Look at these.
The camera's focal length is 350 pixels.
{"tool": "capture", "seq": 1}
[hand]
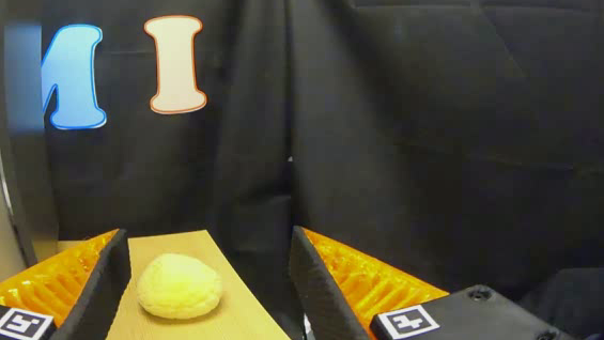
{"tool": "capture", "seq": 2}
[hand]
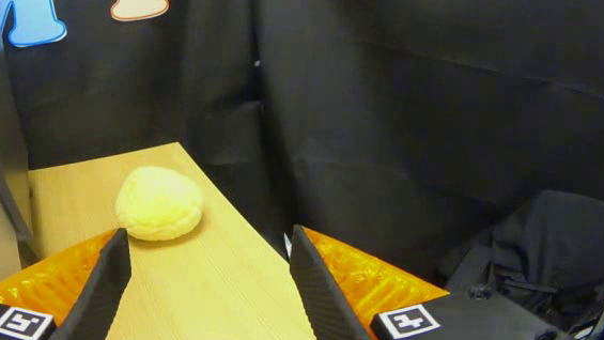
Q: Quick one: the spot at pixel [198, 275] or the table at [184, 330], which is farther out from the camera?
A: spot at pixel [198, 275]
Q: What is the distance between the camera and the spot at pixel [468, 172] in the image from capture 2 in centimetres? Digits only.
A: 73.4
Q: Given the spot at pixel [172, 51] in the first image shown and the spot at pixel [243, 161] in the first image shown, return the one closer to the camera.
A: spot at pixel [172, 51] in the first image shown
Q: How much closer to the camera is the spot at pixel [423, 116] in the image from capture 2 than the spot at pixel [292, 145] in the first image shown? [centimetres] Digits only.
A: 24.1
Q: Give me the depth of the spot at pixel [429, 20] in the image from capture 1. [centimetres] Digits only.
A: 67.1
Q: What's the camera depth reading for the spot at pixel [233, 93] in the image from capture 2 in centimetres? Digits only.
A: 94.0
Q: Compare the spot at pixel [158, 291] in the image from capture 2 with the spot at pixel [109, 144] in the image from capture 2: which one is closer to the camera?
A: spot at pixel [158, 291] in the image from capture 2
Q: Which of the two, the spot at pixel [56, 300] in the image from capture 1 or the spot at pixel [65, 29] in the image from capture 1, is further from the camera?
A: spot at pixel [65, 29] in the image from capture 1
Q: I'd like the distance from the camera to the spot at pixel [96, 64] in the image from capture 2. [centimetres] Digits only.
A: 70.1
